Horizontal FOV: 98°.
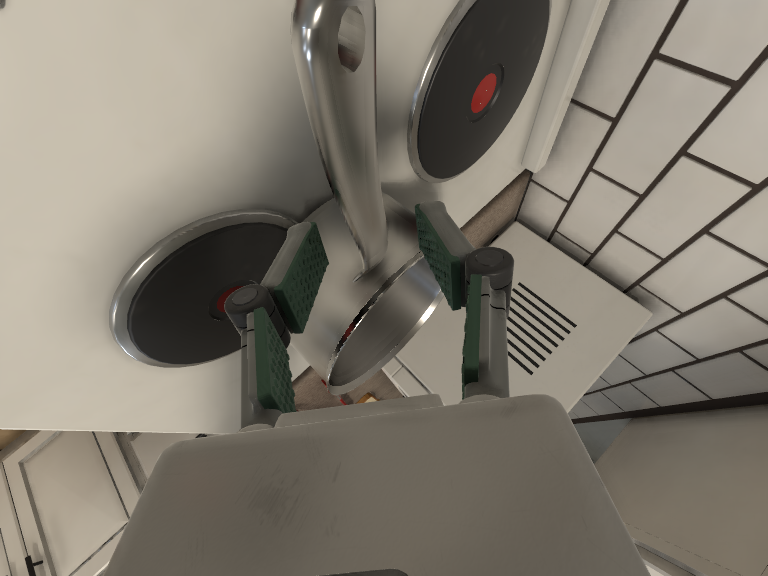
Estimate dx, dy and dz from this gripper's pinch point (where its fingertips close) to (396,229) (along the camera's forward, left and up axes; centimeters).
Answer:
(10.0, -1.6, 2.5)

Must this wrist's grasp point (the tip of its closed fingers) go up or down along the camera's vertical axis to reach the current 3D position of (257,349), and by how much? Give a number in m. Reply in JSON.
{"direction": "down", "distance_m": 0.038}

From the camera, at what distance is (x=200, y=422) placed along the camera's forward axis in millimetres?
374

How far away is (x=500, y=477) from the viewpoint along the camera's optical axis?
50 mm

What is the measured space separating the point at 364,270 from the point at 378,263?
1.0cm

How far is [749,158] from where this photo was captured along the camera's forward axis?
0.341 m

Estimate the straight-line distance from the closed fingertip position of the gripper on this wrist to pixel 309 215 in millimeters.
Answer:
124

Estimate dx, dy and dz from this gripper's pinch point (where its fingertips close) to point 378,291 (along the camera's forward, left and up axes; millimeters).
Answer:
(72, -3, -22)

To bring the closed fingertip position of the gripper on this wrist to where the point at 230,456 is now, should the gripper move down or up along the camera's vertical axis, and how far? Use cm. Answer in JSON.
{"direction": "down", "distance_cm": 5.0}

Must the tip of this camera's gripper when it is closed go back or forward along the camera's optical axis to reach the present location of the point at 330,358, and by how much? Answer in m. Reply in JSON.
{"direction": "forward", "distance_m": 0.091}

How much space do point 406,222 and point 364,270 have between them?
0.072 meters

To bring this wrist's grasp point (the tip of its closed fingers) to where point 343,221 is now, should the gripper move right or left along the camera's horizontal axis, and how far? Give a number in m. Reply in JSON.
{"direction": "left", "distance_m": 0.024}

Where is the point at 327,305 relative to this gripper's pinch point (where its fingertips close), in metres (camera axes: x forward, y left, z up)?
(0.084, 0.034, -0.033)

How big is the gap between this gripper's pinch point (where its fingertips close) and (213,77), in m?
0.116

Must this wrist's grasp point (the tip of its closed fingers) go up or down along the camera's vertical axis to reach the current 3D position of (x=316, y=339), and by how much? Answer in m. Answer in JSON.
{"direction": "down", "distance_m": 0.059}

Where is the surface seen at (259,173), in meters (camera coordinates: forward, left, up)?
(0.220, 0.082, 0.075)

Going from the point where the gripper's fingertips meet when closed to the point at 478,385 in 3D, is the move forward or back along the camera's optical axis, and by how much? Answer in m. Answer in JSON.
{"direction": "back", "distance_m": 0.072}

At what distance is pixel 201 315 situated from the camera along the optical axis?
256 millimetres

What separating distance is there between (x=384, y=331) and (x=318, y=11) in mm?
339

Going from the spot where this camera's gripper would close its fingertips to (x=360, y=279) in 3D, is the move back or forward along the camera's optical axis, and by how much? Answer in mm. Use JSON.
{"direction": "forward", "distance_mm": 79}
